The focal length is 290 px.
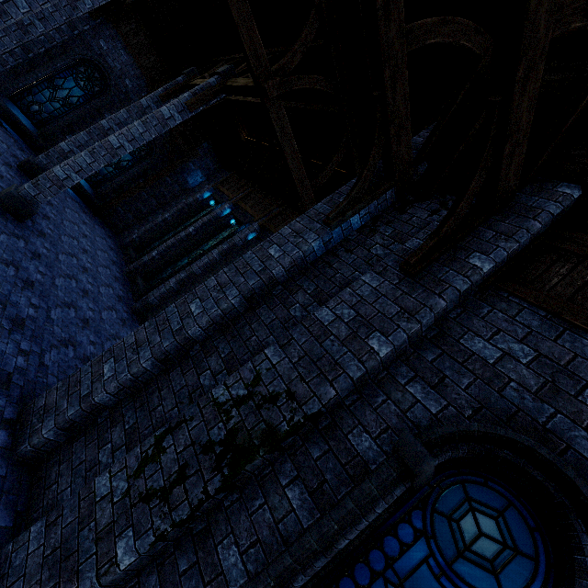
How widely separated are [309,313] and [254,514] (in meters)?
2.26

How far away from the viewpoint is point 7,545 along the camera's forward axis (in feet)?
9.93

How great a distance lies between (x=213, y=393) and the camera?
3.34 metres

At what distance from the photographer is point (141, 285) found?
39.4ft

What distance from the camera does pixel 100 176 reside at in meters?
14.9

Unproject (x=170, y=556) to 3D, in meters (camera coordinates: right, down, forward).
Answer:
(-1.14, 2.41, 2.70)

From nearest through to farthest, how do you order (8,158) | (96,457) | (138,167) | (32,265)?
(96,457) < (32,265) < (8,158) < (138,167)

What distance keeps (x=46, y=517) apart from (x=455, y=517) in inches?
159

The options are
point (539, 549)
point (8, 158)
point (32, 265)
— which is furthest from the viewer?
point (8, 158)

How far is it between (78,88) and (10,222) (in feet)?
30.6

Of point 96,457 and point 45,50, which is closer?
point 96,457

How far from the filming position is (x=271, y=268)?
4.42 meters

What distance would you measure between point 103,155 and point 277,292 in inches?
284

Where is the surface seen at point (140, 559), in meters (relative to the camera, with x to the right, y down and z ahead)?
(-1.36, 2.35, 2.61)

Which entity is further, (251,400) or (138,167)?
(138,167)

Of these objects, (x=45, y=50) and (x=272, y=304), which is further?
(x=45, y=50)

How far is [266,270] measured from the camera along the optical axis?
175 inches

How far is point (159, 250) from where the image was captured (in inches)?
520

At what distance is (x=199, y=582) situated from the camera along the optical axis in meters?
2.50

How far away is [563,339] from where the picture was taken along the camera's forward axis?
2736 mm

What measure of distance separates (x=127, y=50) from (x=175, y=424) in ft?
53.8

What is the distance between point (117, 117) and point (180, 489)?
42.3ft

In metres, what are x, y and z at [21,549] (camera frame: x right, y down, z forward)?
(-2.71, 2.55, 2.93)
